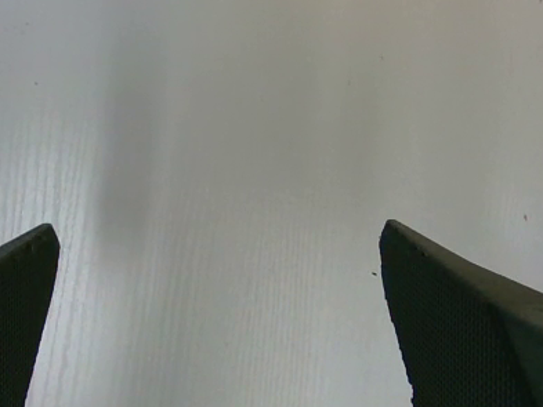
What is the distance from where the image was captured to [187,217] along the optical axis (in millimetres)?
301

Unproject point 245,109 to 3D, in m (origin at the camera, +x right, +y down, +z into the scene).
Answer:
(-0.015, -0.054, 0.306)

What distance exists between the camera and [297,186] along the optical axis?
0.316 meters

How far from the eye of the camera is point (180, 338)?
0.303 m

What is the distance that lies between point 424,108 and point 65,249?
0.224m

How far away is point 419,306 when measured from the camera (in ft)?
0.403

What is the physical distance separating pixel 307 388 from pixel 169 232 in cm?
12.1

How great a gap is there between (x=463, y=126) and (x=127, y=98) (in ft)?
0.665

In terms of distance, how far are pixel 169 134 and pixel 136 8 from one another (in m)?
0.072

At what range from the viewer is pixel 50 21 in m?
0.277

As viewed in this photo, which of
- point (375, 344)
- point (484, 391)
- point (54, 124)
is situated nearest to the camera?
point (484, 391)

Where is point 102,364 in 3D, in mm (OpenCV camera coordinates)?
(-92, 88, 293)

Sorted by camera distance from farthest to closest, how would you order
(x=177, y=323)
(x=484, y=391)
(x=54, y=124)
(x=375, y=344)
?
(x=375, y=344), (x=177, y=323), (x=54, y=124), (x=484, y=391)

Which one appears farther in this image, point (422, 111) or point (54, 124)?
point (422, 111)

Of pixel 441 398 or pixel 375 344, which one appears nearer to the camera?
pixel 441 398

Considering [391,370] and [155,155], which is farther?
[391,370]

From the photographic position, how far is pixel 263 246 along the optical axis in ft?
1.025

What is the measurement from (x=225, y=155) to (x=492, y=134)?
0.168m

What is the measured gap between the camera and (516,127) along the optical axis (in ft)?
1.145

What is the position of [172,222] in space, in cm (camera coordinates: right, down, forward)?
(-5.5, 1.0, 29.9)

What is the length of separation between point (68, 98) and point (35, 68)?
0.078ft

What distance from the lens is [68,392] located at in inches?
11.39

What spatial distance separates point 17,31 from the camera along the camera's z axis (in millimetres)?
273
